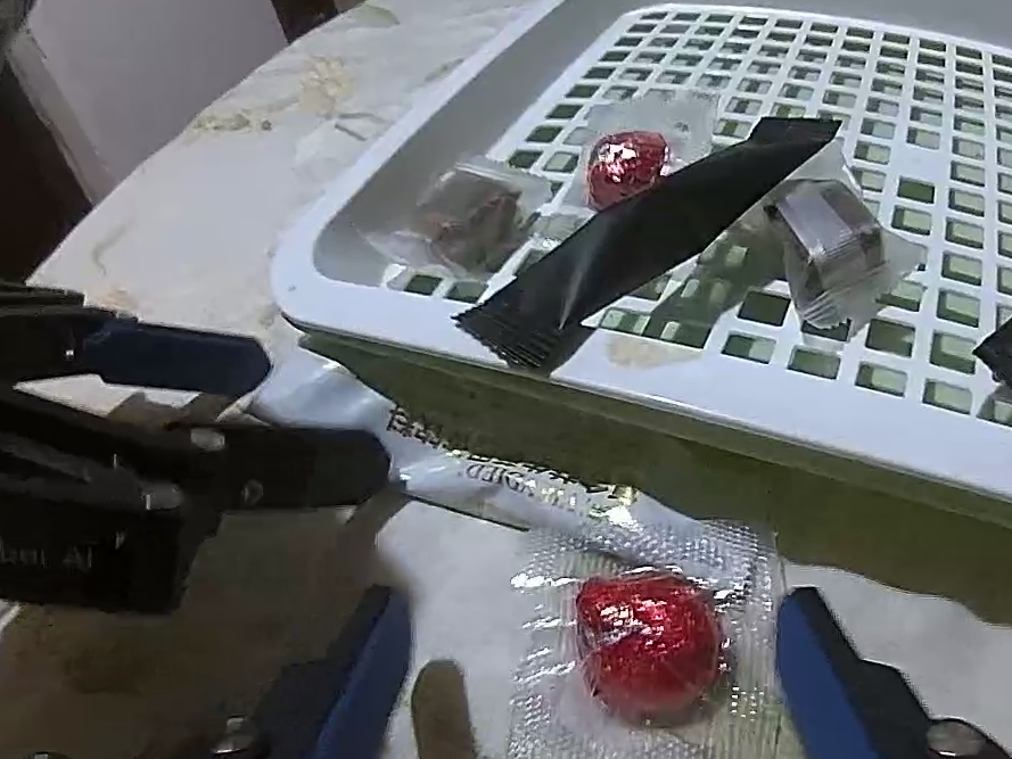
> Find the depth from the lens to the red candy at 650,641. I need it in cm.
11.3 cm.
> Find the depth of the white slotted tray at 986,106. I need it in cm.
20.3 cm.
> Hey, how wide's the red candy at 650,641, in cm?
2.5 cm.
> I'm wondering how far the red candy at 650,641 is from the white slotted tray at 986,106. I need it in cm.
21.9 cm.
